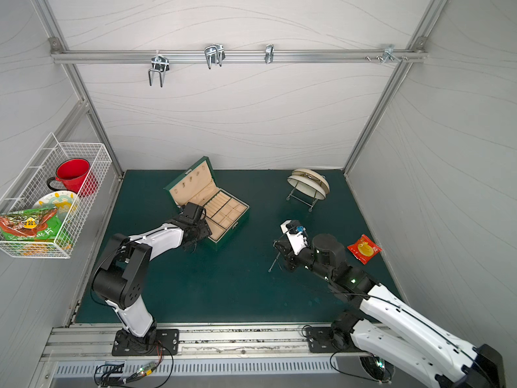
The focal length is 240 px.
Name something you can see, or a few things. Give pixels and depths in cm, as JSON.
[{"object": "round mirror on wire stand", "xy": [310, 187], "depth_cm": 94.4}]
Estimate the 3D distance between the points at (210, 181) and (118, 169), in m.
0.511
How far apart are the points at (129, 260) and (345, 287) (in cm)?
49.6
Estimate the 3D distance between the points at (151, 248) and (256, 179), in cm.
66.3
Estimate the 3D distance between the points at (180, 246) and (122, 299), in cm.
23.9
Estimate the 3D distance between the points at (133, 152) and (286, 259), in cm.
88.6
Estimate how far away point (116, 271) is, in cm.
49.3
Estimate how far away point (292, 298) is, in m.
0.843
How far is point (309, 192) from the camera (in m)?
1.092
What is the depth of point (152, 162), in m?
1.226
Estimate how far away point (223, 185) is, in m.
1.094
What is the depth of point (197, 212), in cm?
78.7
